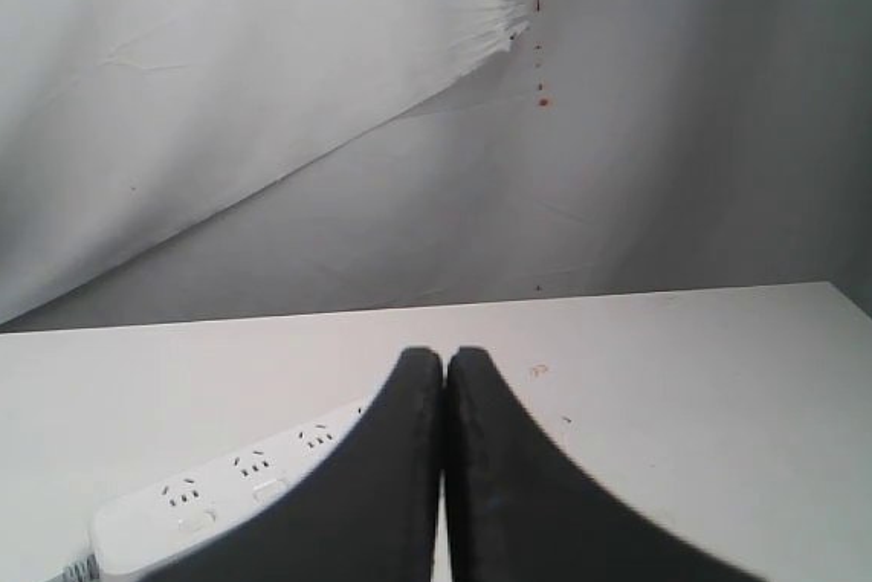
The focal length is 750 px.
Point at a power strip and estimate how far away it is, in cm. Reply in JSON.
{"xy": [220, 498], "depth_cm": 42.4}
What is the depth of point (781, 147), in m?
0.915
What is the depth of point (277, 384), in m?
0.614
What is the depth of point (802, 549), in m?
0.400
